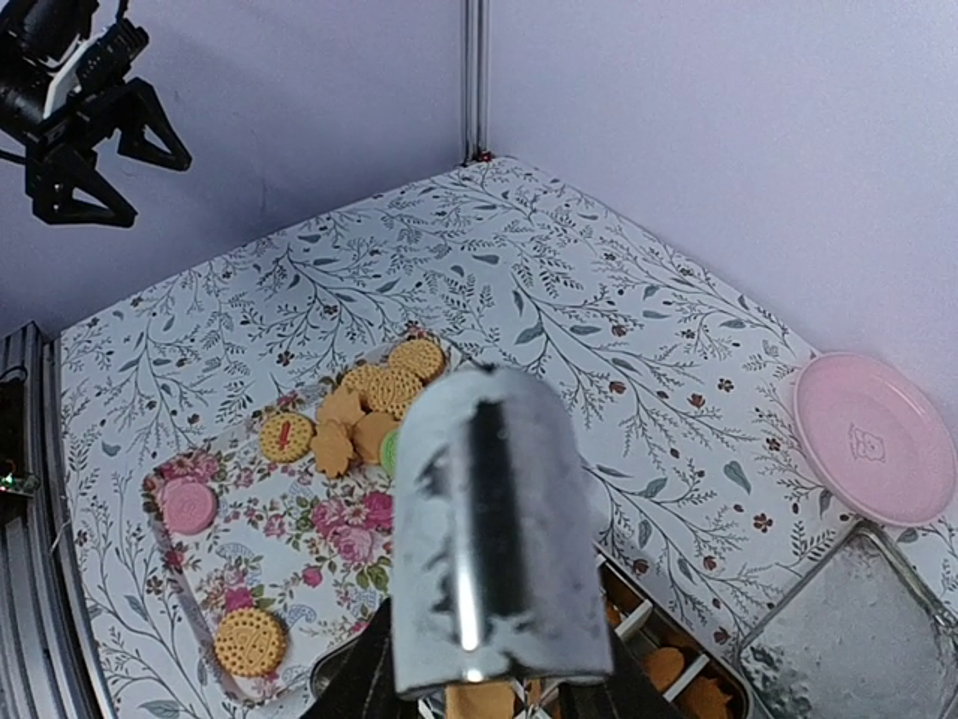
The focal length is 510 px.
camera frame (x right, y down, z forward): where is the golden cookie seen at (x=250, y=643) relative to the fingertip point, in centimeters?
(-14.7, 12.9, 17.1)
